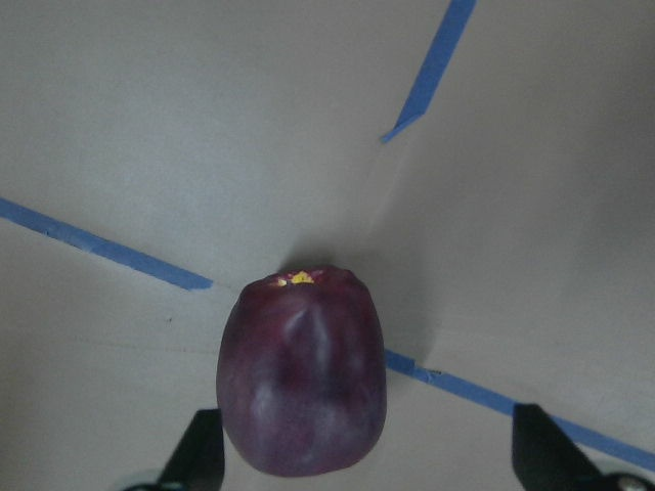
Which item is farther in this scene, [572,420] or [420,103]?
[572,420]

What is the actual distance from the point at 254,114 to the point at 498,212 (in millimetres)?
120

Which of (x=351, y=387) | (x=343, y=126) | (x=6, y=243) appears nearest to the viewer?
(x=351, y=387)

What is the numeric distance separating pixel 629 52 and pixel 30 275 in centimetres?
29.7

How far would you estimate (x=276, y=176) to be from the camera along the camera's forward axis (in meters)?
0.220

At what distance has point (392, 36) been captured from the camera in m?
0.201

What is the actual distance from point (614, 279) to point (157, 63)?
0.233m

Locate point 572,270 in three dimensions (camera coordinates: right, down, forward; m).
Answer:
(0.115, 0.012, 0.226)

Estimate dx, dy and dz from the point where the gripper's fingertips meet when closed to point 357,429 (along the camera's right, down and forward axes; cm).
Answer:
(-0.1, 1.6, 3.0)

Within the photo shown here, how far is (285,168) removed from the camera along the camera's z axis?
0.719ft

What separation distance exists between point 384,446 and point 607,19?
22.8 cm

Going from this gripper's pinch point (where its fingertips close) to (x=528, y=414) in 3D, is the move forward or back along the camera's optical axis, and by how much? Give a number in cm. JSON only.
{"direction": "back", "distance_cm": 2.5}

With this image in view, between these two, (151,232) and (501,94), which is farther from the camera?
(151,232)

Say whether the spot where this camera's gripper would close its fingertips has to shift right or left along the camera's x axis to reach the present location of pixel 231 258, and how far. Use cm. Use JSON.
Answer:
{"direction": "left", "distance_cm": 5.9}

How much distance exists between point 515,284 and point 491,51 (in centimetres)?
10.7

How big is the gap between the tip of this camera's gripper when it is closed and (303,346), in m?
0.037

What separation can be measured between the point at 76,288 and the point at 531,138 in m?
0.230

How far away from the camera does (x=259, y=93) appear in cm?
21.1

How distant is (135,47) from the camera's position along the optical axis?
0.208 m

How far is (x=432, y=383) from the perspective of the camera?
24.6 centimetres

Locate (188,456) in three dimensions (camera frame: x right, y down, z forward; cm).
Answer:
(-3.5, 5.2, 11.7)

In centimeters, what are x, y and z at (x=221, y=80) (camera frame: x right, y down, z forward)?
(-4.8, -7.3, 21.0)

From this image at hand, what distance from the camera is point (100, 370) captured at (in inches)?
9.98

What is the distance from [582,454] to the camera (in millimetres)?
113

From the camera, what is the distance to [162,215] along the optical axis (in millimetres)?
228

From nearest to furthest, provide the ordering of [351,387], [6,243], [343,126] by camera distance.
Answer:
[351,387]
[343,126]
[6,243]

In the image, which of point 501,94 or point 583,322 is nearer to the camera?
point 501,94
